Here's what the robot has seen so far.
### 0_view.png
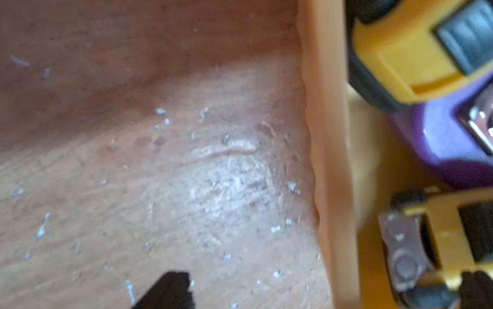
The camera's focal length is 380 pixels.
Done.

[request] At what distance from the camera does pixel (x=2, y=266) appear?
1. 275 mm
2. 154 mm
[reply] 2. 154 mm
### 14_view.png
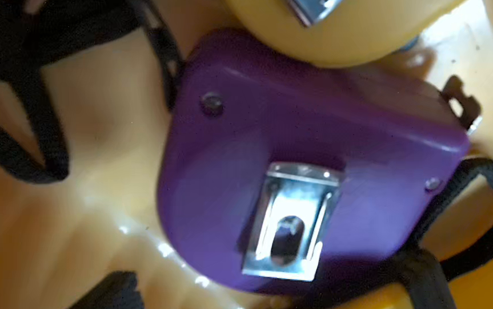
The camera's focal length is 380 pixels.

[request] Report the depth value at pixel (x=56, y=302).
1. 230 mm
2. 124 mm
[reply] 2. 124 mm
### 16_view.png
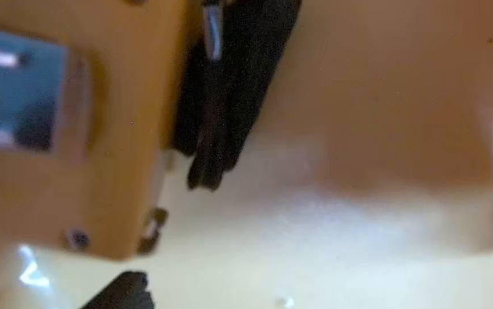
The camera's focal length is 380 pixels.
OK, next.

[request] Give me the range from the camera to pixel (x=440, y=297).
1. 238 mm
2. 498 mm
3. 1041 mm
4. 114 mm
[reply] 4. 114 mm
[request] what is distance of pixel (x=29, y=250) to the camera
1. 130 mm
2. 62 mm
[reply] 1. 130 mm
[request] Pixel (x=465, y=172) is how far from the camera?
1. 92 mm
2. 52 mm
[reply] 1. 92 mm
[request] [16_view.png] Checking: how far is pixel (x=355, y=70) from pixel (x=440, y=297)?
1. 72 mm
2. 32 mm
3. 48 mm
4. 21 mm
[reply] 1. 72 mm
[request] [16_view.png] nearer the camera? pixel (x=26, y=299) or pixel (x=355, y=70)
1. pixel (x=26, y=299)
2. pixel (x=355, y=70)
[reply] 2. pixel (x=355, y=70)
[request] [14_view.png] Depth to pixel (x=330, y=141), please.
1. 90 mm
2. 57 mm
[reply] 1. 90 mm
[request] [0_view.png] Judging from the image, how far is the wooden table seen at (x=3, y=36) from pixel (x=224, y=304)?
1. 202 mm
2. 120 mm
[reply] 2. 120 mm
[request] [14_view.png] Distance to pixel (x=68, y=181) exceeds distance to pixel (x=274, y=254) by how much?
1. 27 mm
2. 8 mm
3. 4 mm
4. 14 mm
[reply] 1. 27 mm
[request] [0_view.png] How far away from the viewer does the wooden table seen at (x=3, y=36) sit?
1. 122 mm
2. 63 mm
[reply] 1. 122 mm
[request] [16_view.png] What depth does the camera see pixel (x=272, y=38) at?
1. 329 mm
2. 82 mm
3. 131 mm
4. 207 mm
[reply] 2. 82 mm
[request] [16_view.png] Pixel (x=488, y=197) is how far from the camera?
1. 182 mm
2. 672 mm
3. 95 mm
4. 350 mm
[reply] 3. 95 mm
